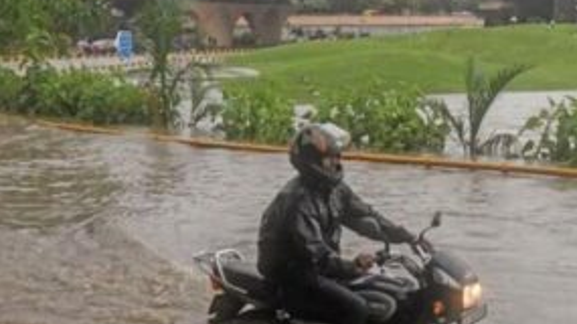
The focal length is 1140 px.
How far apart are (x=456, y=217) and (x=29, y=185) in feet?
17.8

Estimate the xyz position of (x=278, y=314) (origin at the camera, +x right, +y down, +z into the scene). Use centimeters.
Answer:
(-6, 93, 689)

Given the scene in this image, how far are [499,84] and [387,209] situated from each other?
3.62m

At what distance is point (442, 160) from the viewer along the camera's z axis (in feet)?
49.2

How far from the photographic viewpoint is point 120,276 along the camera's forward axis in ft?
29.8

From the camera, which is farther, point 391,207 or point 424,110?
point 424,110

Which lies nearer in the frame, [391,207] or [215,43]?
[391,207]

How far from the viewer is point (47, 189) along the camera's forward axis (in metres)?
13.5

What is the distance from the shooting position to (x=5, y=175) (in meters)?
14.7

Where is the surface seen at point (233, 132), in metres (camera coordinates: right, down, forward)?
(-0.86, -0.46, 17.73)

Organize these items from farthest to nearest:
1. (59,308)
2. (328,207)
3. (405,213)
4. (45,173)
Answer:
(45,173)
(405,213)
(59,308)
(328,207)

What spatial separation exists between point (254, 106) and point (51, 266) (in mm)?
8404

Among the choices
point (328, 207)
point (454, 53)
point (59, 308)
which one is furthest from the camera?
point (454, 53)

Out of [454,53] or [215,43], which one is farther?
[215,43]

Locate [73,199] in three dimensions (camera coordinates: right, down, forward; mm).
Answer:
(-2432, 424, 12789)

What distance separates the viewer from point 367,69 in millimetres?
30680

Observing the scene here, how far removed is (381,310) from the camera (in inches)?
260

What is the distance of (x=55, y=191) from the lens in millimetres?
13392

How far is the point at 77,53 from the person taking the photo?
2706 inches

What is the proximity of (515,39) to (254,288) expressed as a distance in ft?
126

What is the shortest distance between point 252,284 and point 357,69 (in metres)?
24.3

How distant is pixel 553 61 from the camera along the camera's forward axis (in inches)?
1499

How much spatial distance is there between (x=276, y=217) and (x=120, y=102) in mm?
14426
